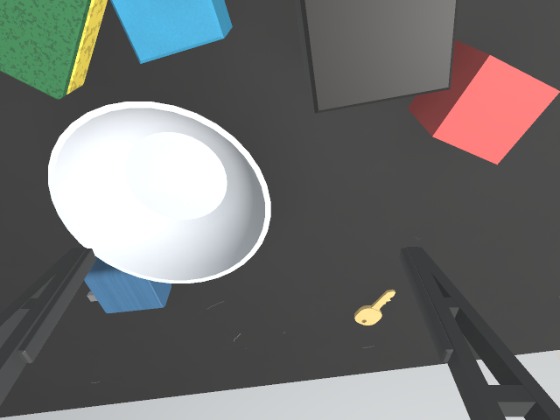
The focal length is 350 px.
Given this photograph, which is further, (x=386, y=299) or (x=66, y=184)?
(x=386, y=299)

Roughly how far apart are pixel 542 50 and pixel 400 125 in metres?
0.07

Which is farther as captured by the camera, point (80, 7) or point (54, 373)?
point (54, 373)

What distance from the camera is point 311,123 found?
7.76 inches

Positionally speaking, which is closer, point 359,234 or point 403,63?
point 403,63

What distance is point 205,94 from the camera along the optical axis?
18.8 cm

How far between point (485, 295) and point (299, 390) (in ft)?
1.42

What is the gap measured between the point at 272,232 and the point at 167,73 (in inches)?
4.62

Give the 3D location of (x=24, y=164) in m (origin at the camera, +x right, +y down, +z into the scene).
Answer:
(-0.154, -0.027, 0.212)

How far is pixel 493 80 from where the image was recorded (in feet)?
0.48

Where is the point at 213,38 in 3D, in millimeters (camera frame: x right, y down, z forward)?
(-27, -69, 142)

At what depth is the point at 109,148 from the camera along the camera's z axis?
0.635 ft

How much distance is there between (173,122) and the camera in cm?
18.5

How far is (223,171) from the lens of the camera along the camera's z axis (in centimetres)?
21.0

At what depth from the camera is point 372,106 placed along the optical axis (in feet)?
0.63

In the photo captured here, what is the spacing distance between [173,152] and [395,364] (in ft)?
0.92

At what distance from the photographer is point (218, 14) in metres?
0.14
